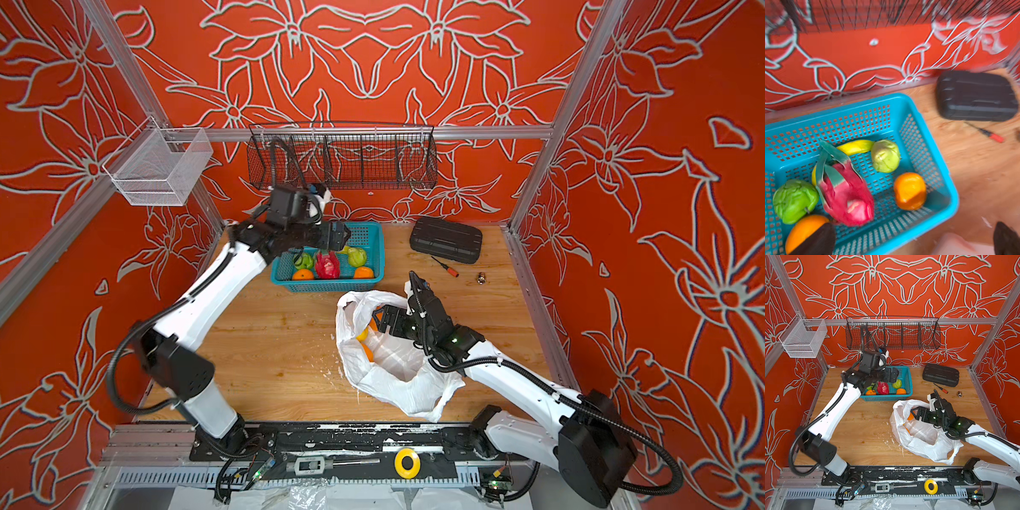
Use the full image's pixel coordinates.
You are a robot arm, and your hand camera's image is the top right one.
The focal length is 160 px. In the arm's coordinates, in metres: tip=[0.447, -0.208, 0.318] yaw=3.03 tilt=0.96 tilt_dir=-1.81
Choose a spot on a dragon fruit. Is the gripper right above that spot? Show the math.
Dragon fruit: at (845, 194)
Going straight down, the gripper lands at: (887, 230)
Error right in the picture ≈ -0.078 m
Error up in the picture ≈ 0.054 m
Picture right, in the arm's axes = (cos(yaw), sin(yaw)) = (cos(3.03), sin(3.03)) = (-0.994, 0.111)
Picture up, in the arm's axes = (-sin(yaw), cos(yaw)) = (-0.111, -0.994)
Move = error right × picture right + error up × picture up = -0.078 × (-0.994, 0.111) + 0.054 × (-0.111, -0.994) = (0.072, -0.062) m
Goal = tip + move = (0.447, -0.208) + (0.072, -0.062) = (0.519, -0.270) m
Distance to move = √(0.072² + (-0.062)²) = 0.095 m
Lined up (within 0.02 m)? 0.095 ≥ 0.02, so no
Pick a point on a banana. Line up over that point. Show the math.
Banana: at (855, 147)
Going straight down, the gripper lands at: (887, 230)
Error right in the picture ≈ -0.083 m
Error up in the picture ≈ 0.164 m
Picture right, in the arm's axes = (cos(yaw), sin(yaw)) = (cos(3.03), sin(3.03)) = (-0.994, 0.111)
Picture up, in the arm's axes = (-sin(yaw), cos(yaw)) = (-0.111, -0.994)
Move = error right × picture right + error up × picture up = -0.083 × (-0.994, 0.111) + 0.164 × (-0.111, -0.994) = (0.064, -0.172) m
Goal = tip + move = (0.447, -0.208) + (0.064, -0.172) = (0.511, -0.380) m
Distance to move = √(0.064² + (-0.172)²) = 0.184 m
Already lined up (within 0.02 m)? 0.184 ≥ 0.02, so no
